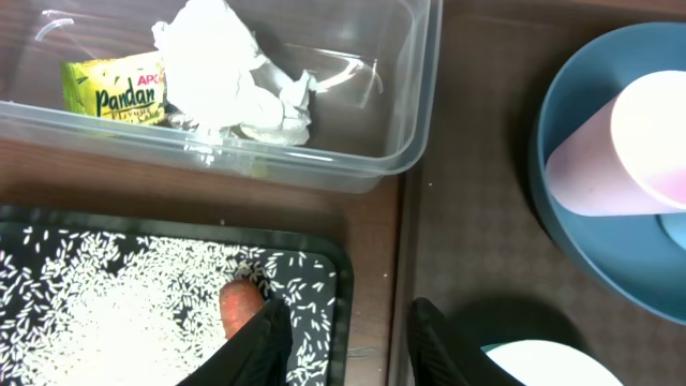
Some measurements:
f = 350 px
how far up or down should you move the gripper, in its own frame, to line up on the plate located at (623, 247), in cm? 7.2 centimeters down.
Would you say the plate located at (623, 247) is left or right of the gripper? Right.
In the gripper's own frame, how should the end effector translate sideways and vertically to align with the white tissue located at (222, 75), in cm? 7.1 centimeters to the left, then 4.5 centimeters up.
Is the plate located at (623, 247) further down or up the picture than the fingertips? Up.
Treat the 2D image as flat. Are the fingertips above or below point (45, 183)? Below.
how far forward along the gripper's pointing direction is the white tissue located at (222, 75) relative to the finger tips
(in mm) 140 millimeters.
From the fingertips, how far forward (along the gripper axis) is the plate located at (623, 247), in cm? 13.6 centimeters.
